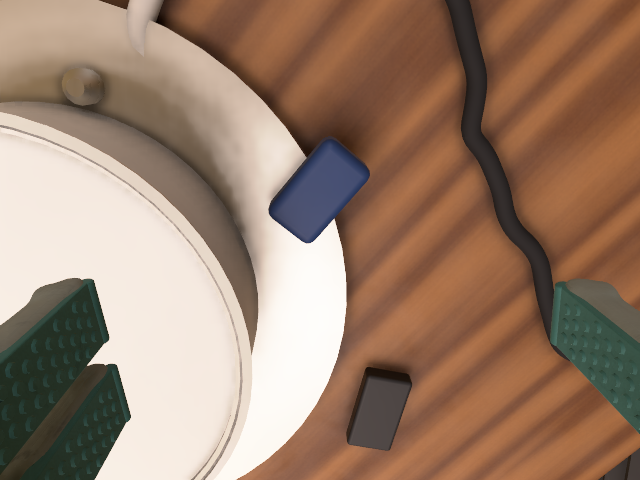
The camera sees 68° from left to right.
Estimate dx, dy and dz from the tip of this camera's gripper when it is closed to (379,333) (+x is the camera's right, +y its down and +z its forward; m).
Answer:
(0.040, 0.043, 0.216)

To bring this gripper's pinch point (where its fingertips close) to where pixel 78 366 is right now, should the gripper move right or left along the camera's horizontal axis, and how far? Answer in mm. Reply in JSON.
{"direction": "left", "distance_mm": 61}

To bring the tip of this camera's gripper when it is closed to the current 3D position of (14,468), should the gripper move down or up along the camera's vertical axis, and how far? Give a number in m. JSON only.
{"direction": "down", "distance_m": 0.022}

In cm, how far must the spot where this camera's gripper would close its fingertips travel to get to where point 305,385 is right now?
23.2

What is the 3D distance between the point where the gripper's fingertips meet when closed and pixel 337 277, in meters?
0.188

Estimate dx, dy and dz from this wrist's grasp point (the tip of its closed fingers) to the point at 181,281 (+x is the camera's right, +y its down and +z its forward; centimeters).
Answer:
(-7.3, -0.4, 11.0)

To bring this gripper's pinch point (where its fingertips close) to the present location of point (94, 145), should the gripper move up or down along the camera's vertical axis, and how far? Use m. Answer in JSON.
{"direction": "up", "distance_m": 0.070}

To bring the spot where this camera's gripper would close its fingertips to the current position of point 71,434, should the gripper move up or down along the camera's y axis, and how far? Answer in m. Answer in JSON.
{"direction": "down", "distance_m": 0.019}

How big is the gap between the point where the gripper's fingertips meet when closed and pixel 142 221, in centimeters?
13.7

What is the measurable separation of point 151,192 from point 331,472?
286mm

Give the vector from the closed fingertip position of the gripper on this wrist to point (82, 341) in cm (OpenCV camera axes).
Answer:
(-6.1, 0.0, -1.5)

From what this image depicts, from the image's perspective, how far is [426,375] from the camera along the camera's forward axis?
360 millimetres

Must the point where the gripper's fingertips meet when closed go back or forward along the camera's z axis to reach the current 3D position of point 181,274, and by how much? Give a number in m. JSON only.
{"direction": "forward", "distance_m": 0.109}

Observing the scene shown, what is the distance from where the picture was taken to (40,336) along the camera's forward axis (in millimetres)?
100

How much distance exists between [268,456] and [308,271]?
15.9 cm

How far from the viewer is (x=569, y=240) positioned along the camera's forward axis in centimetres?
32.5

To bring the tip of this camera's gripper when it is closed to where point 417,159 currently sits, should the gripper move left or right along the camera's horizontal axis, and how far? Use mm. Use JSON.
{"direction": "right", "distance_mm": 59}

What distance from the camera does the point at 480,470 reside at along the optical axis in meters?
0.393

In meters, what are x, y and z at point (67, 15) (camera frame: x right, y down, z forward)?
(-0.139, -0.123, 0.261)

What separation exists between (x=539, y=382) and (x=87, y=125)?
0.355 m
